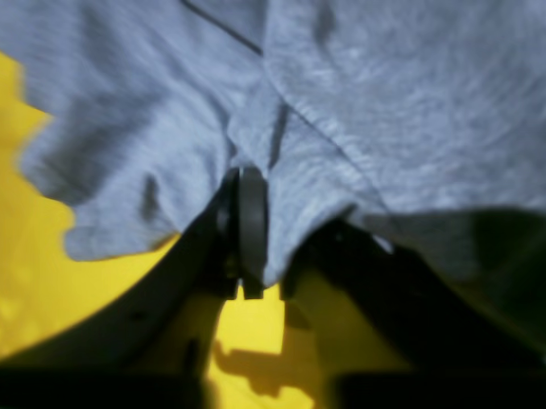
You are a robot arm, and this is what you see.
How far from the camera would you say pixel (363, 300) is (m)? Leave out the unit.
0.062
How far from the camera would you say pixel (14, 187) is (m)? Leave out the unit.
0.232
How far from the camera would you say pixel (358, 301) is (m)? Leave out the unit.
0.062
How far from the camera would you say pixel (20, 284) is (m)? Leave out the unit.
0.227
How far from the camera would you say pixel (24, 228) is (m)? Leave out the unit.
0.226
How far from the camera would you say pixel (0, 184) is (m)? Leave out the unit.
0.239
